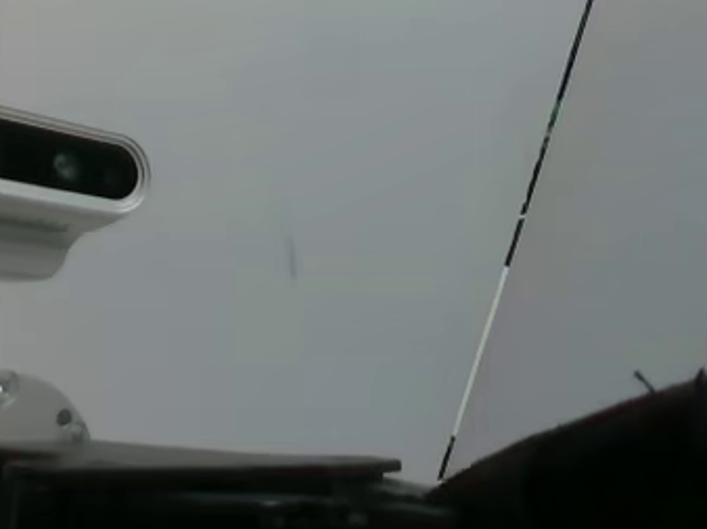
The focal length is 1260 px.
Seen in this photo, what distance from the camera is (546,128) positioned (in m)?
0.79

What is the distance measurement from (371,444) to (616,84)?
262 millimetres

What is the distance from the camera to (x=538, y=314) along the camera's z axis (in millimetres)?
742

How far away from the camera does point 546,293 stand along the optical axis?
0.74m

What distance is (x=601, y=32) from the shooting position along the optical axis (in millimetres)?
781

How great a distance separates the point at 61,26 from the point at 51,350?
0.18 m

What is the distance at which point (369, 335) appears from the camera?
75.3 cm

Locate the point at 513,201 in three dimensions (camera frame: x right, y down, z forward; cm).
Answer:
(9.9, -3.9, 77.6)

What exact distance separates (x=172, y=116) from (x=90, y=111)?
1.75 inches

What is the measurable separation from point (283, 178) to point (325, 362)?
111mm

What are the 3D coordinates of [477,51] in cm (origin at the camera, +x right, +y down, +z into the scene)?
(7.7, -13.2, 77.5)

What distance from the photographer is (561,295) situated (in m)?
0.73

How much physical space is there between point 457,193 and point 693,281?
16.4cm

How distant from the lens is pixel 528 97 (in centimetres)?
78.1

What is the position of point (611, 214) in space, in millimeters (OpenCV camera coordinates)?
(150, -29, 726)

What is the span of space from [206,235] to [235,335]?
0.06m

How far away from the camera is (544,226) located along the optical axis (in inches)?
29.91

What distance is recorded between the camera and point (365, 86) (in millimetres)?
758
